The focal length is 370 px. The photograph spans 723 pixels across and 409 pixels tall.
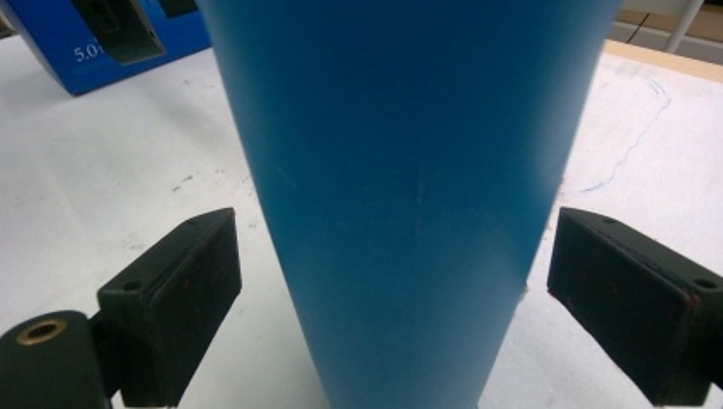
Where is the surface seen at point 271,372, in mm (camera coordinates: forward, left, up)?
(194, 47, -89)

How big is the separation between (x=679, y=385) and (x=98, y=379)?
95mm

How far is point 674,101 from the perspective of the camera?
34.8cm

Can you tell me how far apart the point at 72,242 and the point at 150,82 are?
23.7 cm

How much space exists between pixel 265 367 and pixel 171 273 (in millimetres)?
148

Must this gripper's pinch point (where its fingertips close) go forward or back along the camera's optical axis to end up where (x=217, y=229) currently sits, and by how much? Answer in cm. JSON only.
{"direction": "back", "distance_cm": 2.6}

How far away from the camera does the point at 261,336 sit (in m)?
0.208

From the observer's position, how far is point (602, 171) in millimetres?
294

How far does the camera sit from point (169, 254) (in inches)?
2.90

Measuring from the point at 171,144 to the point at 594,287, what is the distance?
1.154 feet

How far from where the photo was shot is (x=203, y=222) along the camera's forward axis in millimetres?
88

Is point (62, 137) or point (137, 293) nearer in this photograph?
point (137, 293)

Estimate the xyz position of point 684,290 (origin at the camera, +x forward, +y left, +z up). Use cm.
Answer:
(6.4, -5.6, -1.5)

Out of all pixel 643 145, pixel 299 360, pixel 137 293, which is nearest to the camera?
pixel 137 293

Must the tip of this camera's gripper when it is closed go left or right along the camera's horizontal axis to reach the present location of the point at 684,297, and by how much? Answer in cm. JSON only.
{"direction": "right", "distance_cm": 4.6}

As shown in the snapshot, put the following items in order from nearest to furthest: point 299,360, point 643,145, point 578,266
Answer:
1. point 578,266
2. point 299,360
3. point 643,145

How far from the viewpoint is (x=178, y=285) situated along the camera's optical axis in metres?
0.069

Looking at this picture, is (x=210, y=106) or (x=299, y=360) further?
(x=210, y=106)

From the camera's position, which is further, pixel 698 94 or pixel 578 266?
pixel 698 94

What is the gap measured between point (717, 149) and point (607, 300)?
0.329 meters

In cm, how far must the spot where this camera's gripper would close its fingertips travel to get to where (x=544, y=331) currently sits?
14.8

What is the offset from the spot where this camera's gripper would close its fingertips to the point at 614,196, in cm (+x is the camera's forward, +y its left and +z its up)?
(16.2, -18.0, 1.2)

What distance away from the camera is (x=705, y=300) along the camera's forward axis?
0.203 feet

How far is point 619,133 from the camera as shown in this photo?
32.4 cm

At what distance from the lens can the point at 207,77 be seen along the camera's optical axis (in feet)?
1.398

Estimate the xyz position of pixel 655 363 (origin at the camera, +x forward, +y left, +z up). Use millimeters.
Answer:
(69, -55, -30)

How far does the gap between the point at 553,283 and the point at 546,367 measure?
12.2 cm
